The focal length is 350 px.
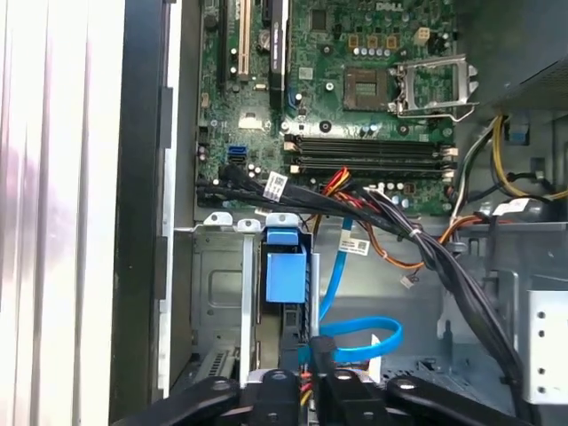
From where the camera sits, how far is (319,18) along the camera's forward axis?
0.34 meters

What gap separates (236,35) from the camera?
33.1cm

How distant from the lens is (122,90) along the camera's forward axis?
17.3 cm

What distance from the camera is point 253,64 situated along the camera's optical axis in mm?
334

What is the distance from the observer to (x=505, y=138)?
35.1 centimetres

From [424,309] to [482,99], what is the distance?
0.663 feet

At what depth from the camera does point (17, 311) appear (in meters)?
0.34

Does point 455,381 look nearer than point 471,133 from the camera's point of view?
Yes

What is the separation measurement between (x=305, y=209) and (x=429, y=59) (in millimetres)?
206

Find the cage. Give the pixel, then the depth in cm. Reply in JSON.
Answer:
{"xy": [216, 293], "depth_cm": 34.2}

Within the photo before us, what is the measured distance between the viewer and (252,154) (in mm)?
331

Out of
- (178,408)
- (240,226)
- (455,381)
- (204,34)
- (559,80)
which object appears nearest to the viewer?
(178,408)

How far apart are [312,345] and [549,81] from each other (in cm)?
26.1

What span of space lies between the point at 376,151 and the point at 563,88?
0.15m

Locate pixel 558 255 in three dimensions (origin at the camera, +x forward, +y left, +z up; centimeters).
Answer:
(21.2, -16.9, -2.3)

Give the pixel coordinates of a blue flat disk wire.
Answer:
[364, 353]

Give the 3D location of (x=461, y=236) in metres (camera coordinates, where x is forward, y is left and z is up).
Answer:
(0.312, -0.160, -0.017)

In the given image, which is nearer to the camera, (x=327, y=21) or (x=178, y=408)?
(x=178, y=408)

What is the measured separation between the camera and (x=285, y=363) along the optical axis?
0.19m
